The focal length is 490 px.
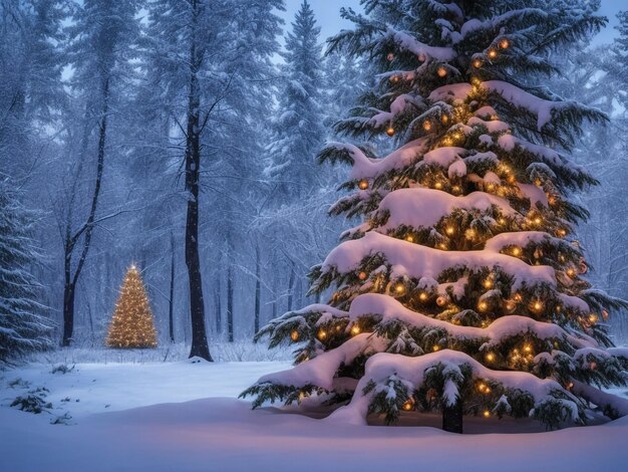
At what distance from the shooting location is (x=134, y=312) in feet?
66.5

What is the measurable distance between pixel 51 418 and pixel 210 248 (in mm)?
18181

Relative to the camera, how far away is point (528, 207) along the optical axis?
6098mm

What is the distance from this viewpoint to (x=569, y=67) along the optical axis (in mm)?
22516

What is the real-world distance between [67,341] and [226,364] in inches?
381

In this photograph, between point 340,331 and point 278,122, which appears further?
point 278,122

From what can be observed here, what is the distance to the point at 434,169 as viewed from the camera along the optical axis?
588cm

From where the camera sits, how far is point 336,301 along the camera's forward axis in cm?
645

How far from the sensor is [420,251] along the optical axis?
5.50 meters

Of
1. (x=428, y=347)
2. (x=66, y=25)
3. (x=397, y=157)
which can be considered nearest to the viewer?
(x=428, y=347)

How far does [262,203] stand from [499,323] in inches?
798

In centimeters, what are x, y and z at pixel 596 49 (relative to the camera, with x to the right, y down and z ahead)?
(1486, -979, 2553)

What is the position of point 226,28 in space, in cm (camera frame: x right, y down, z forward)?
(-285, -674, 1578)

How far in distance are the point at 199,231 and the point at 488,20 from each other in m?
17.2

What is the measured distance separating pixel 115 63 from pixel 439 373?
19.7m

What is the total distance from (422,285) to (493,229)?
1.15 meters

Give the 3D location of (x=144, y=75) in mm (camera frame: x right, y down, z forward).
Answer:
(-6744, -6384, 19359)

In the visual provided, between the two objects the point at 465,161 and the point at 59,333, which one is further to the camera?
the point at 59,333

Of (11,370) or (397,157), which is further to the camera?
(11,370)

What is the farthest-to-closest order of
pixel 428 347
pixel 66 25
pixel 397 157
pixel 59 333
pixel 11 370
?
pixel 59 333
pixel 66 25
pixel 11 370
pixel 397 157
pixel 428 347

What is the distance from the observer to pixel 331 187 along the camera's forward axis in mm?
20891

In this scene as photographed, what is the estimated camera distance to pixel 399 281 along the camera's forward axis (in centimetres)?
532

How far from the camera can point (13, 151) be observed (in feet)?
52.0
